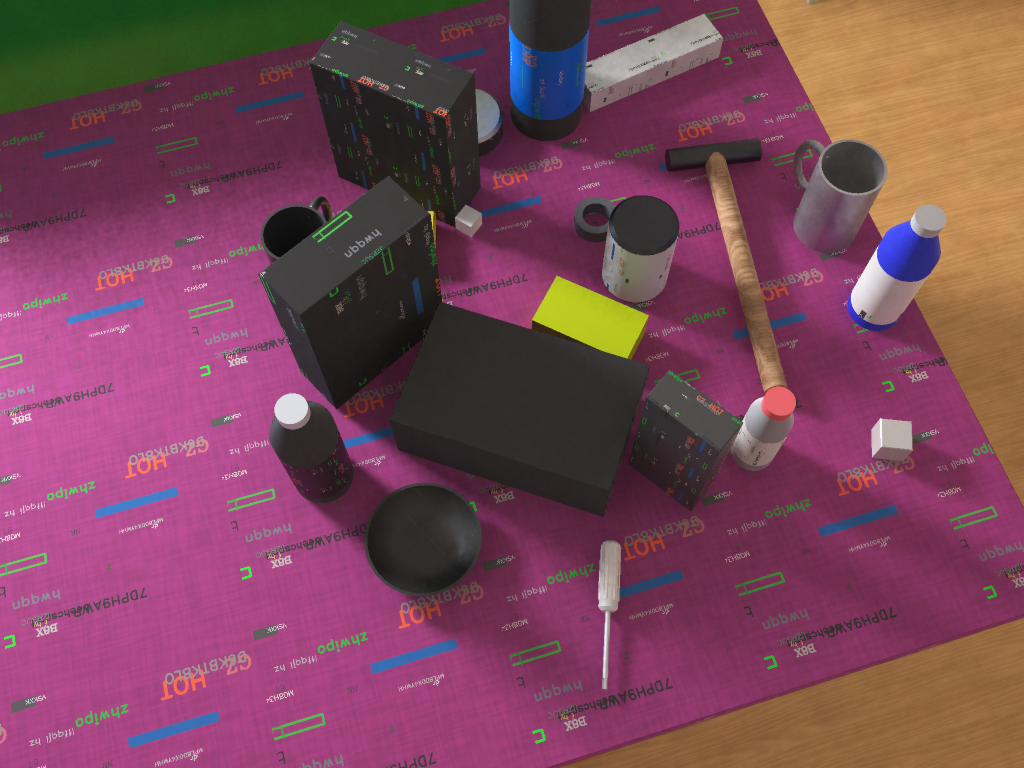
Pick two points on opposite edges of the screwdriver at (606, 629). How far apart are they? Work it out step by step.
Real span: about 14.3 cm
Edges: (605, 689), (610, 540)
Apparent span = sqrt((610 - 605)^2 + (689 - 540)^2) = 149 px
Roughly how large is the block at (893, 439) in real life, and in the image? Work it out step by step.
Real span: about 3.8 cm
Edges: (872, 437), (911, 441)
Apparent span = sqrt((911 - 872)^2 + (441 - 437)^2) = 39 px
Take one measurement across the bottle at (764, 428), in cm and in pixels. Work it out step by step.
Real span: about 4.4 cm
Edges: (744, 418), (785, 438)
Apparent span = sqrt((785 - 744)^2 + (438 - 418)^2) = 46 px
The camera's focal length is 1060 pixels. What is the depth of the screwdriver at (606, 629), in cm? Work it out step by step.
Distance from the camera = focal length * real span / apparent span = 1060 * 14.3 / 149 = 101.7 cm
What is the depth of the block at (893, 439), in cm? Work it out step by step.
Distance from the camera = focal length * real span / apparent span = 1060 * 3.8 / 39 = 103.3 cm
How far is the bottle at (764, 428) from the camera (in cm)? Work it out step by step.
Distance from the camera = focal length * real span / apparent span = 1060 * 4.4 / 46 = 101.4 cm
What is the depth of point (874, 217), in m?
2.313
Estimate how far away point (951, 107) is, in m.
2.436
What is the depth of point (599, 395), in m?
1.057
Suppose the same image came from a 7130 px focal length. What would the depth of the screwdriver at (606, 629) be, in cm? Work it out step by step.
Distance from the camera = focal length * real span / apparent span = 7130 * 14.3 / 149 = 684.3 cm
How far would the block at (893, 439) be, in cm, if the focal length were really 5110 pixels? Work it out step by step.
Distance from the camera = focal length * real span / apparent span = 5110 * 3.8 / 39 = 497.9 cm
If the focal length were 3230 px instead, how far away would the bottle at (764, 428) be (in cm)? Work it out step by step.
Distance from the camera = focal length * real span / apparent span = 3230 * 4.4 / 46 = 309.0 cm
